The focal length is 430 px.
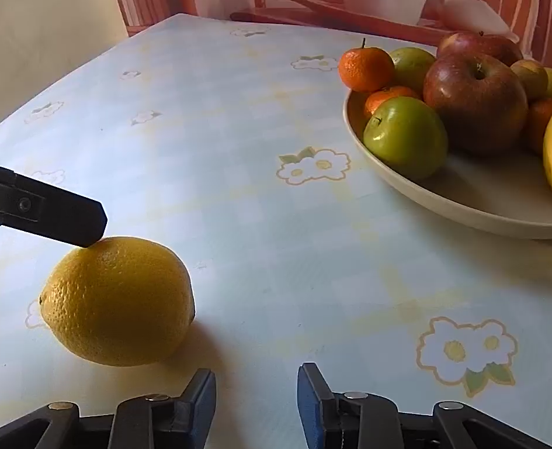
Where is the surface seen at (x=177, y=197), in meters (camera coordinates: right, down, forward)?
(-0.061, -0.017, 0.266)

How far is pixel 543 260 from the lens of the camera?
0.198 meters

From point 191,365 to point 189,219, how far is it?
3.76 inches

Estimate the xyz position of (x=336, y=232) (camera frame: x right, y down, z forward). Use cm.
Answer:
(3.2, 0.4, 22.8)

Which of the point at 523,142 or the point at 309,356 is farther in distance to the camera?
the point at 523,142

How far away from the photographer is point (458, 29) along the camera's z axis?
488mm

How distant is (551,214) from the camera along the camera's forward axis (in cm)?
21.4

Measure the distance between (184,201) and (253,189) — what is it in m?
0.042

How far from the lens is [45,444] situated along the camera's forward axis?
6.4 centimetres

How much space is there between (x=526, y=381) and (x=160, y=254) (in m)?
0.160

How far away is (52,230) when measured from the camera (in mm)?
142

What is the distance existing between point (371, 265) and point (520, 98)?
13.7 centimetres

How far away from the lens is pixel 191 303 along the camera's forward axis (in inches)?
7.14

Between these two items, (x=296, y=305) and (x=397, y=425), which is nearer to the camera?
(x=397, y=425)

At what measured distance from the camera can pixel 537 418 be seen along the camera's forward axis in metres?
0.141

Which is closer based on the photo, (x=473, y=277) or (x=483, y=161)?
(x=473, y=277)

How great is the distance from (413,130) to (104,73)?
14.82 inches

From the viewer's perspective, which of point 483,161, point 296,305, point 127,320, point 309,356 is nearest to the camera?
point 127,320

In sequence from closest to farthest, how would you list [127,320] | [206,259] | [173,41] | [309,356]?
[127,320], [309,356], [206,259], [173,41]

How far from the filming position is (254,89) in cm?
36.1

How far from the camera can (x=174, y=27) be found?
0.546 meters

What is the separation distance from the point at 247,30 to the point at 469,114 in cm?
34.4

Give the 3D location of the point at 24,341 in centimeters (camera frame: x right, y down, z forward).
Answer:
(-13.2, 5.9, 19.7)
